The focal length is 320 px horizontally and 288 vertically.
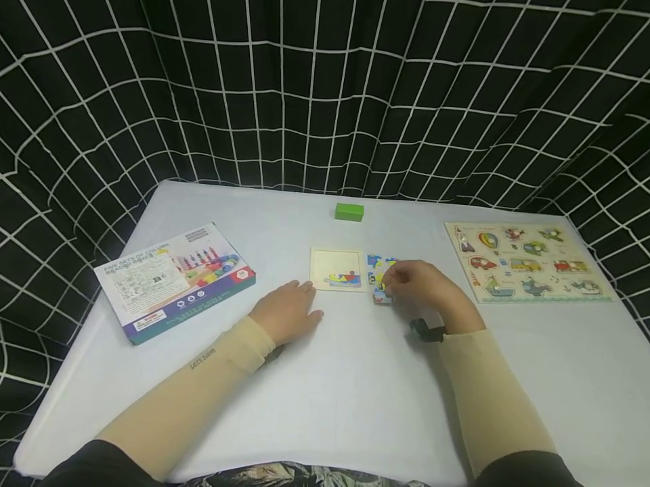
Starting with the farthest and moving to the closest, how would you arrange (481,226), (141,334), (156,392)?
(481,226) → (141,334) → (156,392)

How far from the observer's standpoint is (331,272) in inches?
24.77

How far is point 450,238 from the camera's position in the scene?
0.722 meters

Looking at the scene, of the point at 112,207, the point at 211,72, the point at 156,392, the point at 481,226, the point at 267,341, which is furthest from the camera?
the point at 481,226

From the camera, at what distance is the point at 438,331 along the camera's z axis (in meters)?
0.490

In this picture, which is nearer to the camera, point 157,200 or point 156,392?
point 156,392

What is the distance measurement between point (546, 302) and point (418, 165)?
1.291ft

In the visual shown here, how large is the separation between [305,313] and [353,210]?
12.25 inches

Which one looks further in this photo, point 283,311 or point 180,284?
point 180,284

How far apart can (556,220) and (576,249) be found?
0.095 m

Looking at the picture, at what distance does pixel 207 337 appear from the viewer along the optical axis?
532 millimetres

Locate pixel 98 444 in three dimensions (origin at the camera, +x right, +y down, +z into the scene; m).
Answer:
(-0.248, 0.244, 0.343)

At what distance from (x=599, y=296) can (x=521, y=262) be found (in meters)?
0.154

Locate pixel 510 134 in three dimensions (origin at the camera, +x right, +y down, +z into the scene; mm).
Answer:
(369, -241, 656)

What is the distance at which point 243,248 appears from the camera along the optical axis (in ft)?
2.044

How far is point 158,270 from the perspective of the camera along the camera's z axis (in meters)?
0.550

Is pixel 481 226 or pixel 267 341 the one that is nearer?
pixel 267 341

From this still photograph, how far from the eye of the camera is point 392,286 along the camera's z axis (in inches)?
22.81

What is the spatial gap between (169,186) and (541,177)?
0.824 meters

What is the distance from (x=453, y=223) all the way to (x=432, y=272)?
0.294m

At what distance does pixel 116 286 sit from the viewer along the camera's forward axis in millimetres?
519

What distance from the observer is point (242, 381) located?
41.4 centimetres

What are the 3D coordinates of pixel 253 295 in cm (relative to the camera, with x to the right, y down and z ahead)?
(-12.9, 10.5, 57.3)
